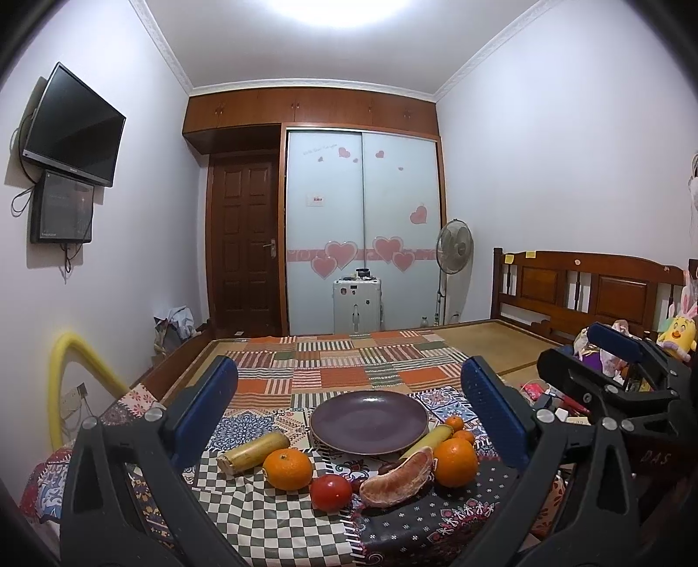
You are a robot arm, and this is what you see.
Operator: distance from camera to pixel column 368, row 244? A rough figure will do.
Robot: Close to 239 centimetres.
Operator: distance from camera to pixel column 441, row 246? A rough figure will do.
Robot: Close to 192 centimetres.
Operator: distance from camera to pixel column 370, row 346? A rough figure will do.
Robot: Close to 135 centimetres.
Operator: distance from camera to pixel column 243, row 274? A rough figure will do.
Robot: Close to 279 centimetres.
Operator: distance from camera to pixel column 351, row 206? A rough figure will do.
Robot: Close to 234 centimetres.
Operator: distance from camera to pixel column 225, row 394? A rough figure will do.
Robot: Close to 10 centimetres.
